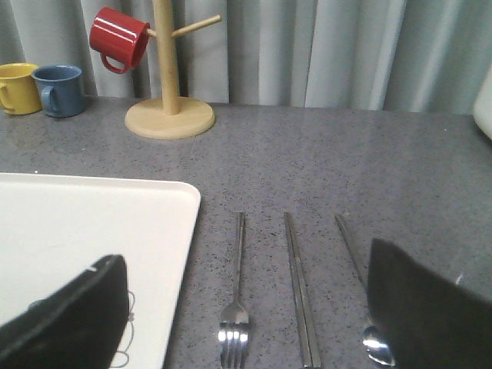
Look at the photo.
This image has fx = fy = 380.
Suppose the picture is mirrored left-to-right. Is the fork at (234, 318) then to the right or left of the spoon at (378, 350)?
Right.
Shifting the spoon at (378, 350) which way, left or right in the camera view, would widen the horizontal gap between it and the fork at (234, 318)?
Right.
